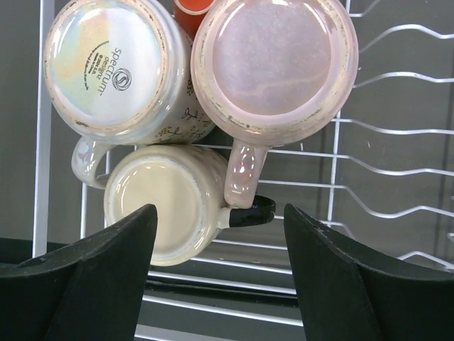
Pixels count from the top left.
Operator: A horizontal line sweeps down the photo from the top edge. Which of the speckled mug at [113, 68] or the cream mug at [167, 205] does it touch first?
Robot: The speckled mug.
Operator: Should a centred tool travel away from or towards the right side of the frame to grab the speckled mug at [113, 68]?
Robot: Away from.
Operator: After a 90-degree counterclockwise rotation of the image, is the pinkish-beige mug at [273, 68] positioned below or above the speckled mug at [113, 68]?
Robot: Above.
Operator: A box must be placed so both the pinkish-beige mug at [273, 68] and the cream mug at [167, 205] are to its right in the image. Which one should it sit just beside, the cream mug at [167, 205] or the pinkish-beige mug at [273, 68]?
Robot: The cream mug.
